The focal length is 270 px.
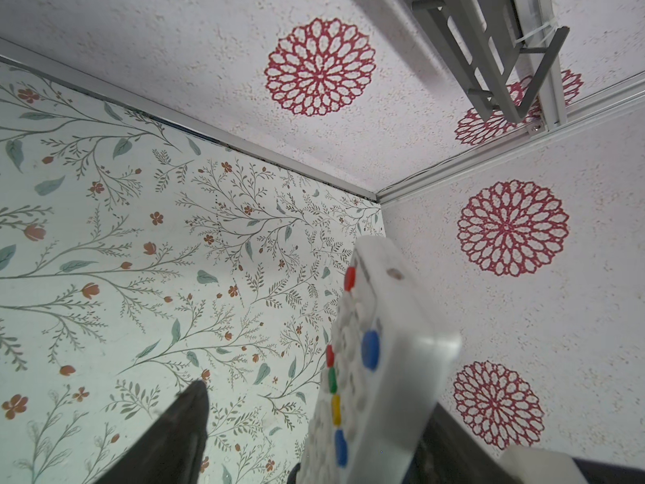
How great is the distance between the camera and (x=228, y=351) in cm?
38.0

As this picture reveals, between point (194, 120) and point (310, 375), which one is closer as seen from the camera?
point (194, 120)

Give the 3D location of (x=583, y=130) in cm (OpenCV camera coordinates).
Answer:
(52.9, -21.2, 58.1)

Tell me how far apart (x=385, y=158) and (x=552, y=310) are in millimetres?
468

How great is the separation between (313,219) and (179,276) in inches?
11.63

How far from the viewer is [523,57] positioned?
1.285 feet

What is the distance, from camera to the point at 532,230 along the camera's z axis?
2.047ft

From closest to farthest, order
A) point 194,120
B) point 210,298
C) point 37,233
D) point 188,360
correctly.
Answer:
point 37,233 → point 188,360 → point 210,298 → point 194,120

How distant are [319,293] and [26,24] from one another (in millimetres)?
530

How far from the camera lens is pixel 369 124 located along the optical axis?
0.551 meters

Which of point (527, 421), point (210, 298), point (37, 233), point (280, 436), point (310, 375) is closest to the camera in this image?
point (37, 233)

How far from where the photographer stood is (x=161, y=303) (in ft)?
1.089

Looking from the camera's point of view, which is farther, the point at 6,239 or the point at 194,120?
the point at 194,120

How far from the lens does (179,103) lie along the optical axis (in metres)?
0.420

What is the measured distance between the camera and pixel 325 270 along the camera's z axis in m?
0.571

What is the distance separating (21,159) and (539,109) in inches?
32.81

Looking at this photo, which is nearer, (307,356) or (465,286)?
(307,356)

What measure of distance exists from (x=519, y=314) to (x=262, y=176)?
2.045 ft

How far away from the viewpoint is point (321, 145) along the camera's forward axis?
0.595 m

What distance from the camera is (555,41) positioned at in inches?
13.85

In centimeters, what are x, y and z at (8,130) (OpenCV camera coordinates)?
(-32.9, -11.0, 26.2)

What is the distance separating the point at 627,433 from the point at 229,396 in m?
0.685

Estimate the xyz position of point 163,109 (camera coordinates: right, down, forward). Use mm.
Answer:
(-246, -191, 403)
